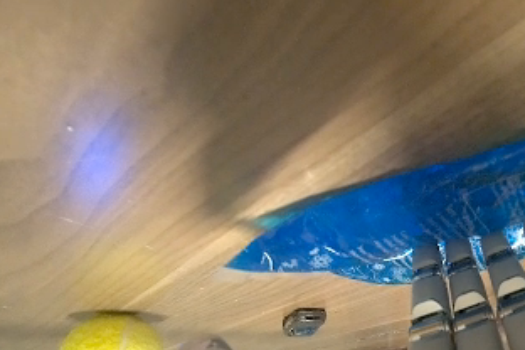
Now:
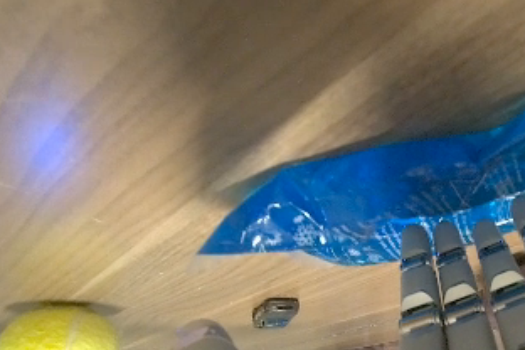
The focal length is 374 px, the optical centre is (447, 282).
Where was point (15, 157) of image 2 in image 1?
[85, 201]
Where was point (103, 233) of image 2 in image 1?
[153, 257]
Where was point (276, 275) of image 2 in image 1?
[306, 289]
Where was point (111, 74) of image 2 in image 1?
[166, 138]
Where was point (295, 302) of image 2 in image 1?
[322, 312]
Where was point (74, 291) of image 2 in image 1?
[126, 302]
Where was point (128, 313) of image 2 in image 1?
[171, 321]
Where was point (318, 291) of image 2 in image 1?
[344, 303]
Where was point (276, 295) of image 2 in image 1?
[306, 305]
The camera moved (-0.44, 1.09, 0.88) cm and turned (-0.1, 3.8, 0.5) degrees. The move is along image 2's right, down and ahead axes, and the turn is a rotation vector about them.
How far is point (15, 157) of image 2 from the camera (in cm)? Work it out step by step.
Same point in image 1: (85, 201)
Lens distortion: small, but non-square pixels can throw off triangulation
Estimated depth ≈ 12.6 cm
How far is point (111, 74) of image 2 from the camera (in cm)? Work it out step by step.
Same point in image 1: (166, 138)
Lens distortion: small, but non-square pixels can throw off triangulation
Estimated depth ≈ 10.0 cm
